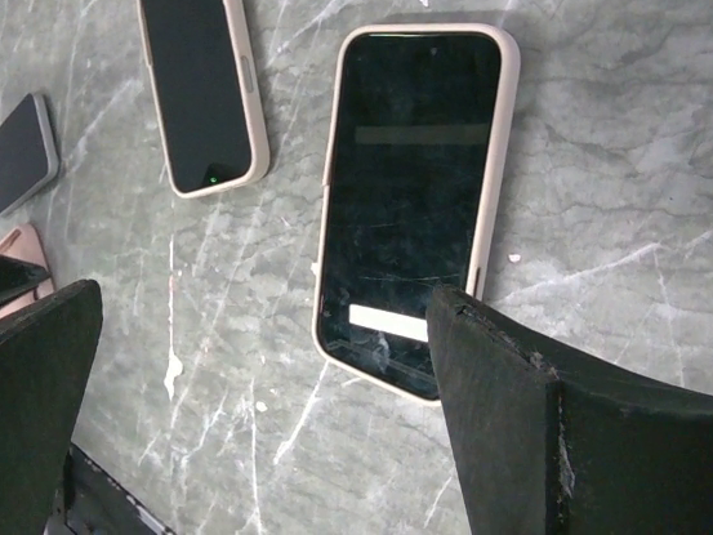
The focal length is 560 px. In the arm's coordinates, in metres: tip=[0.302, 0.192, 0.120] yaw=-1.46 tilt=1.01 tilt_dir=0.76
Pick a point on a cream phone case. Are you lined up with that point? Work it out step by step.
Cream phone case: pixel (414, 29)
Where the gripper would land, going straight down: (442, 248)
Offset right in the image: about -0.014 m
Offset up in the image: about 0.084 m
Image right, in the arm's axes = (cos(yaw), sin(yaw)) = (cos(-1.46), sin(-1.46)) = (0.111, -0.994)
Image up, in the arm's axes = (-sin(yaw), cos(yaw)) = (0.994, 0.111)
Move = offset right * image right + offset up * image up = -0.014 * (0.111, -0.994) + 0.084 * (0.994, 0.111) = (0.082, 0.023) m
Target = tip + move = (0.302, 0.192) + (0.082, 0.023) = (0.384, 0.215) m
Distance to move = sqrt(0.082^2 + 0.023^2) = 0.085 m
Lined up (within 0.02 m)? 0.085 >= 0.02, so no
